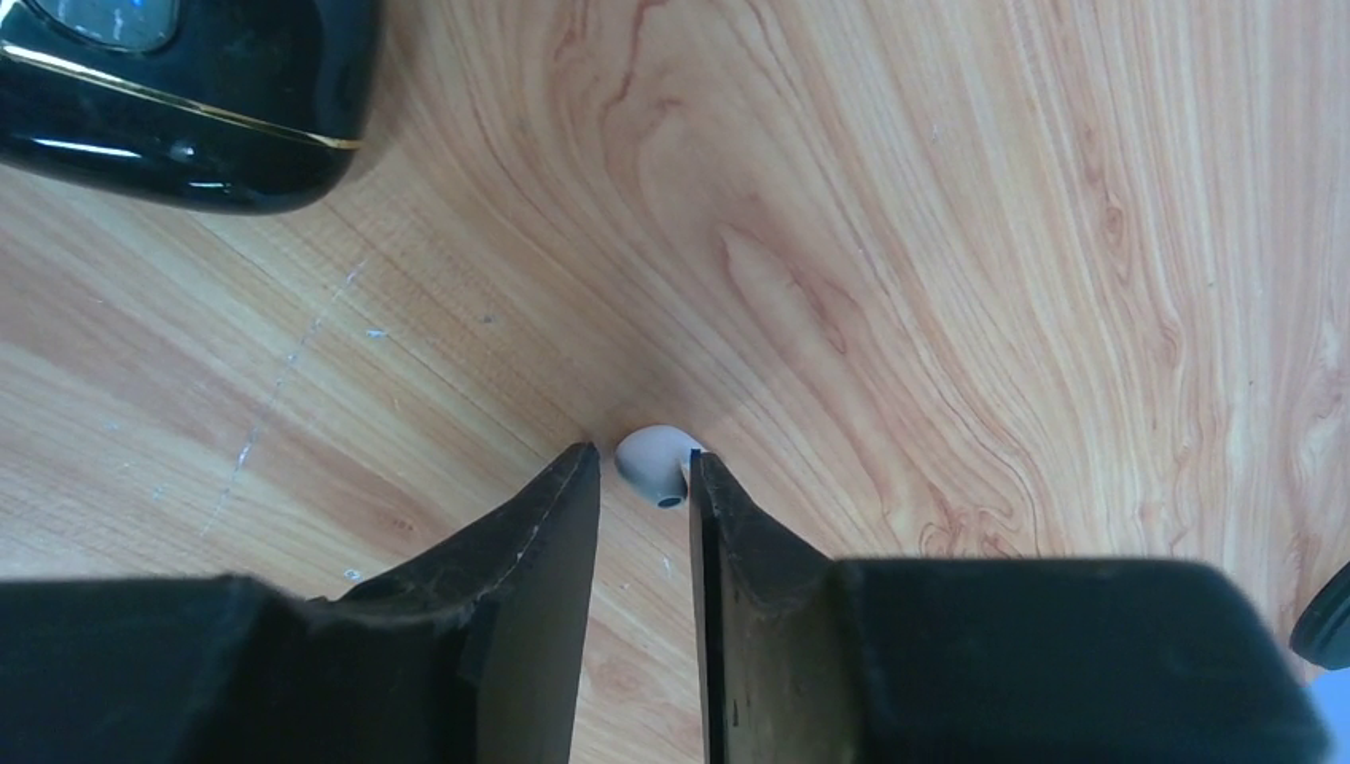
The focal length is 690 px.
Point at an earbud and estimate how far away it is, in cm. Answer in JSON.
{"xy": [653, 452], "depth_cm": 15.2}
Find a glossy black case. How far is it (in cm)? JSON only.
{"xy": [212, 123], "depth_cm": 8.1}
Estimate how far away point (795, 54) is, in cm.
12.5
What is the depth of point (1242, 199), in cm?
18.9
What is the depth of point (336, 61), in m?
0.09
